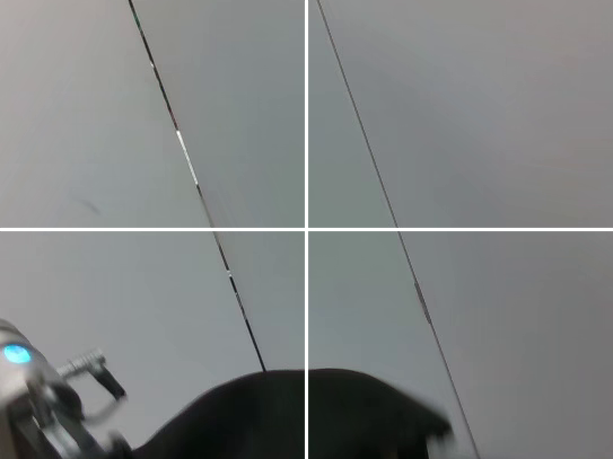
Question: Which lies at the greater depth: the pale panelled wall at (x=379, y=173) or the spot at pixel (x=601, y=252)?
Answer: pale panelled wall at (x=379, y=173)

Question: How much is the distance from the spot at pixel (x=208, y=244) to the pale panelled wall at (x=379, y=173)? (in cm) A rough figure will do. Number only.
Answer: 38

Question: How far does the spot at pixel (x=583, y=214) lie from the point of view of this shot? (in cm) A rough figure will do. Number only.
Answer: 56

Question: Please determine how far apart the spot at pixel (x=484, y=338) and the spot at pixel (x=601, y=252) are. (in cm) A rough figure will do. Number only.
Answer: 17

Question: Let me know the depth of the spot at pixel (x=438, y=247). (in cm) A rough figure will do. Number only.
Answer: 70

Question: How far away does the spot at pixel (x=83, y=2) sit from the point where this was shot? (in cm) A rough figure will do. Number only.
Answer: 95

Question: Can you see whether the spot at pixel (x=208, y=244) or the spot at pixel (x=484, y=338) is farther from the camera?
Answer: spot at pixel (x=208, y=244)

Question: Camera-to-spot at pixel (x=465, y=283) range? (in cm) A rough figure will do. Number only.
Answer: 68

